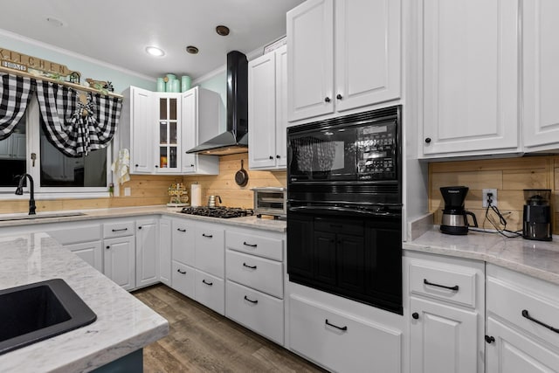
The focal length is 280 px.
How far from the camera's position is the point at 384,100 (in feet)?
4.91

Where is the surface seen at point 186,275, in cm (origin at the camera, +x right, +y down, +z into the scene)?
(-94, 90, 279)

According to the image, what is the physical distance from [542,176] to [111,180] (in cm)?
400

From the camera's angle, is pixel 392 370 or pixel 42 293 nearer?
pixel 42 293

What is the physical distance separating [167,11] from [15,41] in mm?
1731

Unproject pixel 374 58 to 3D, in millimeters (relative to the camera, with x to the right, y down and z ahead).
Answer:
(531, -715, 1543)

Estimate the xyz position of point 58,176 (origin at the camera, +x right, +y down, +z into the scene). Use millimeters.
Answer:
(-2439, -106, 3045)

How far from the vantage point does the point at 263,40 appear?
2785mm

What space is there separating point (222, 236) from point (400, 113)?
1669 millimetres

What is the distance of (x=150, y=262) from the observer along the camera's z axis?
3102 mm

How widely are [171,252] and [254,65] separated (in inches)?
82.7

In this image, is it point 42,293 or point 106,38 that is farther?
point 106,38

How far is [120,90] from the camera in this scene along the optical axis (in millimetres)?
3443

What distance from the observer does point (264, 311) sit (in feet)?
6.67

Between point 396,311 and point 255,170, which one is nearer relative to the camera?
point 396,311

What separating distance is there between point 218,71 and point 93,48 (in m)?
1.34

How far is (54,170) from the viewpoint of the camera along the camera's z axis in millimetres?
3021

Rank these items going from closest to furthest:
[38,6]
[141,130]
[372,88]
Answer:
[372,88] → [38,6] → [141,130]

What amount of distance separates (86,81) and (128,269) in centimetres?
217

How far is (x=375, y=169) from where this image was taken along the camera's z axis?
1.52 m

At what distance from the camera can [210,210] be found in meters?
2.89

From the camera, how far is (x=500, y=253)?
1.19m

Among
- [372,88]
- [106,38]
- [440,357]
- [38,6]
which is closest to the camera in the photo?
[440,357]
